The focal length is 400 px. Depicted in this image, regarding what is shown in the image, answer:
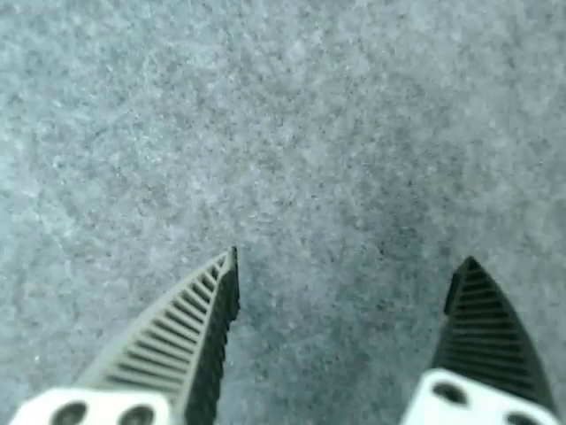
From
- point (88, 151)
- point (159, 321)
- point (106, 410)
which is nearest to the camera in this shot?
point (106, 410)

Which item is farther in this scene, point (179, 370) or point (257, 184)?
point (257, 184)

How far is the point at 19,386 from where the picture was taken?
0.13 metres

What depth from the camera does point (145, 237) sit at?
0.451 ft

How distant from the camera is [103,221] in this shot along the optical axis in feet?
0.44

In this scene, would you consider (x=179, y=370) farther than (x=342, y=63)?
No

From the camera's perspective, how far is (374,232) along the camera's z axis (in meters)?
0.15

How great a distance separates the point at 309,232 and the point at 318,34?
7.0 cm

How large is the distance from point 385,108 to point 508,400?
0.11 metres

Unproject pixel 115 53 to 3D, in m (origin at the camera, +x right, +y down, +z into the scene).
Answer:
(-0.053, -0.051, 0.133)

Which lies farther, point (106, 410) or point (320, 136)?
point (320, 136)

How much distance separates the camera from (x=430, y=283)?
0.15 m

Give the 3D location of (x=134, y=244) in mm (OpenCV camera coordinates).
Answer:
(-48, 12, 137)

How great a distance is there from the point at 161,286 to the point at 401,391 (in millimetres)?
101

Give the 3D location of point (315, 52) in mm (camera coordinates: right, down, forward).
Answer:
(14, -55, 143)

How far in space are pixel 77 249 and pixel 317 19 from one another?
0.11 m

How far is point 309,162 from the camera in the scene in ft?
0.48

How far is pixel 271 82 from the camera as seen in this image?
141mm

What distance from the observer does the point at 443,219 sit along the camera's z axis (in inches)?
6.09

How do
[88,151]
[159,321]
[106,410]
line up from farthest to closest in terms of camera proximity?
[88,151]
[159,321]
[106,410]

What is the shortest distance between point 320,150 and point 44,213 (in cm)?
9.6

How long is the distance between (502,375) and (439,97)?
0.344ft

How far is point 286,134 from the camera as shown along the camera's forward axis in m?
0.14
